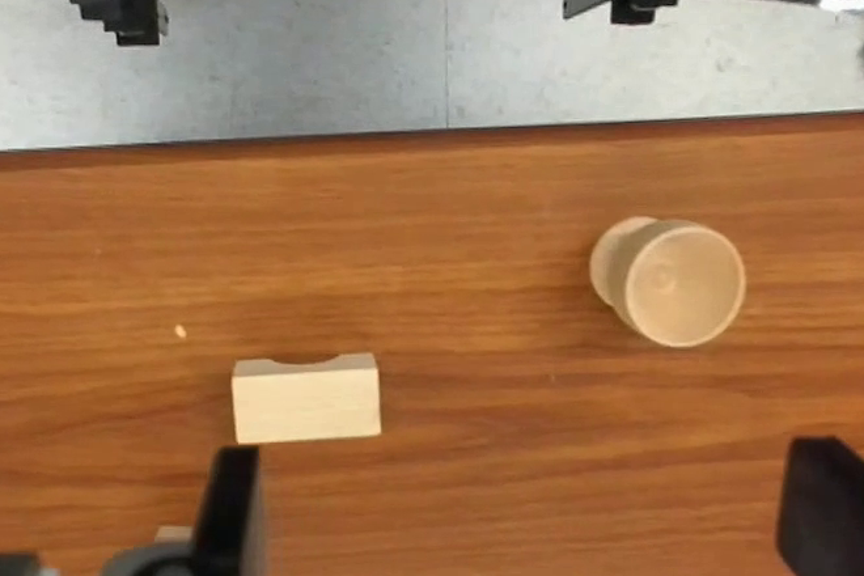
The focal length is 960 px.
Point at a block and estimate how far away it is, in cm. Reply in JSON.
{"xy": [303, 403], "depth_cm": 39.0}
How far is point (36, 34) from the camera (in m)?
1.070
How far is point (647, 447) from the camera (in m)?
0.432
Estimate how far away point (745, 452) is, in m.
0.434
